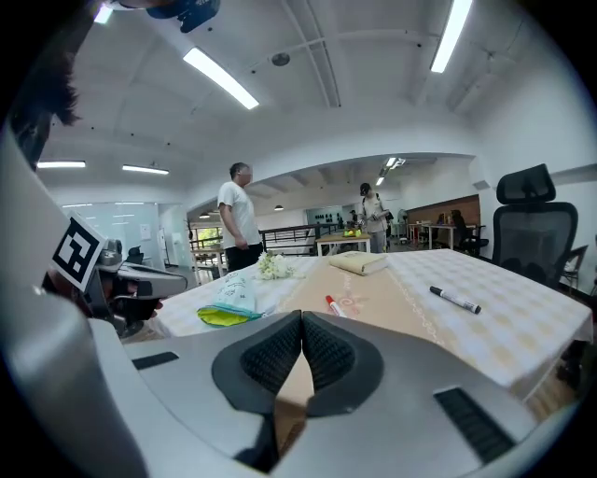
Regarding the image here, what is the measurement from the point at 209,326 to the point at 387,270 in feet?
1.974

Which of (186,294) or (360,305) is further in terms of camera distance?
(186,294)

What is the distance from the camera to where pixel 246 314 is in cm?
27.2

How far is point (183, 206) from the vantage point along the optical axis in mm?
4494

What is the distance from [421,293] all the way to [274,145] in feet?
12.441

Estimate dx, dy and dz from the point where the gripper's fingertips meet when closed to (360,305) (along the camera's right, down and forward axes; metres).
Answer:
(0.148, 0.096, 0.195)

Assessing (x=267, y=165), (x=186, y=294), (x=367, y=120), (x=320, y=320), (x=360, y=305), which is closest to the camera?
(x=320, y=320)

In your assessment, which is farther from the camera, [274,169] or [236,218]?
[274,169]

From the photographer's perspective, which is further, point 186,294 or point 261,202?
point 261,202

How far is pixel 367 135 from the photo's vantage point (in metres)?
2.296

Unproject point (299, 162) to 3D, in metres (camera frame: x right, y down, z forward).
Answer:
(-0.017, -1.778, 2.889)

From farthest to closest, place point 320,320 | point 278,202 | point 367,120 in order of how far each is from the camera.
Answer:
point 278,202
point 367,120
point 320,320

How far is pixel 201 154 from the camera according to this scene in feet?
12.056

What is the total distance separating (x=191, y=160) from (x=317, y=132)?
4.401 meters

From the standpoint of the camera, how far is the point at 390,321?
225 mm

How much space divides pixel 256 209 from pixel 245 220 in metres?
4.480

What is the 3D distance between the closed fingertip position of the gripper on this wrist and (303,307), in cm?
25.0

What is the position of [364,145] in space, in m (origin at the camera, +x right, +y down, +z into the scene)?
(1.280, -1.963, 2.359)

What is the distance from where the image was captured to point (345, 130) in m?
2.414

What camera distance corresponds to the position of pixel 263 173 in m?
3.230

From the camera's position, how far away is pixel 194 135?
9.006 feet

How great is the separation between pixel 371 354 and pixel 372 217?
2828 mm

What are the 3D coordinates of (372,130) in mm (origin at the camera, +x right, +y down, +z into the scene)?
(1465, -2291, 2228)

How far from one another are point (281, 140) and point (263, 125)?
0.737 metres

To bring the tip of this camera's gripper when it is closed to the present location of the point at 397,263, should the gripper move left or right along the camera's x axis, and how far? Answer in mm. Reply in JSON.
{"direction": "right", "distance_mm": 433}

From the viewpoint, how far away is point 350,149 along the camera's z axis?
247.8 centimetres

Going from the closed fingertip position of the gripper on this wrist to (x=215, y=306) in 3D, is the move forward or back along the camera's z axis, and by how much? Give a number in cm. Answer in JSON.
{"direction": "forward", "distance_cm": 15.2}
